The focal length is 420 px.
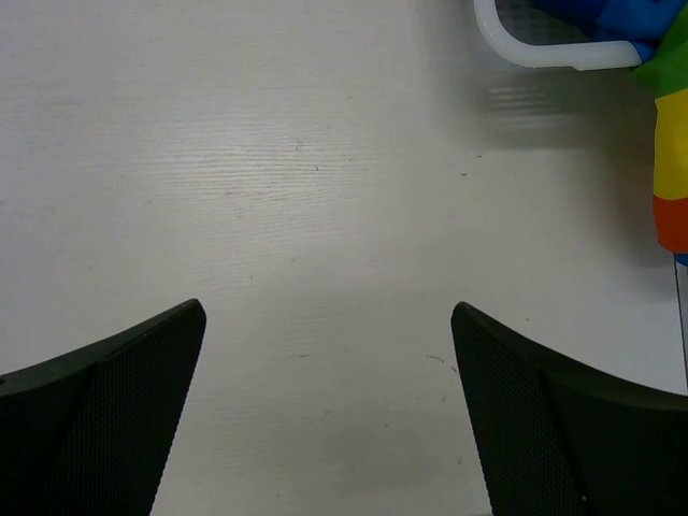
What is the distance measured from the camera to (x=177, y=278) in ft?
1.109

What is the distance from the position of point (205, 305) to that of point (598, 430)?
316mm

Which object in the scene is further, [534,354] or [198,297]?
[198,297]

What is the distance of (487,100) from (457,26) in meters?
0.070

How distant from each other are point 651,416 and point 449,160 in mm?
330

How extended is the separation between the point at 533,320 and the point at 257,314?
0.240 m

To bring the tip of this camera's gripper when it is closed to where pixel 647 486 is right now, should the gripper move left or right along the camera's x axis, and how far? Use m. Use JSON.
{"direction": "right", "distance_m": 0.048}

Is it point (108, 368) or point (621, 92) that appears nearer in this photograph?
point (108, 368)

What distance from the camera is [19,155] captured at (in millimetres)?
328

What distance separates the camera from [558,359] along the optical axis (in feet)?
0.304

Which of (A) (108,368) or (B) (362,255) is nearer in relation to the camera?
(A) (108,368)

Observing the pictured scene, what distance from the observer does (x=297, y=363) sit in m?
0.347

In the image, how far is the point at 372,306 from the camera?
354 millimetres

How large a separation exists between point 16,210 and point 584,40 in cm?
48.9

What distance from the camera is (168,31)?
341 millimetres

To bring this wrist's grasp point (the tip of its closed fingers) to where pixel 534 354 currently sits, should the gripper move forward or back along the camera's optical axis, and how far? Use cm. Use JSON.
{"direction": "back", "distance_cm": 5.5}

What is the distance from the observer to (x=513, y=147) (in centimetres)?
36.7

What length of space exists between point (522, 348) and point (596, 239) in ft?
1.093

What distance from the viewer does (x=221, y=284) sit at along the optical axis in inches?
13.45

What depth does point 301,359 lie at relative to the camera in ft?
1.141

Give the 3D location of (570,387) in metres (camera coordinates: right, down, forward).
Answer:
(0.041, 0.023, 0.075)

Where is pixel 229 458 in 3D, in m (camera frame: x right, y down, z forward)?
(-0.096, 0.165, 0.342)

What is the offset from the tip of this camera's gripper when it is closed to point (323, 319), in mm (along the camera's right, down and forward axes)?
(-13, 33, 200)

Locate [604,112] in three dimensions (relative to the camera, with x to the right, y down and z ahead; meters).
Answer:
(0.235, -0.134, 0.375)

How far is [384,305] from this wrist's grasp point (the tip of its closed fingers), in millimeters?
211
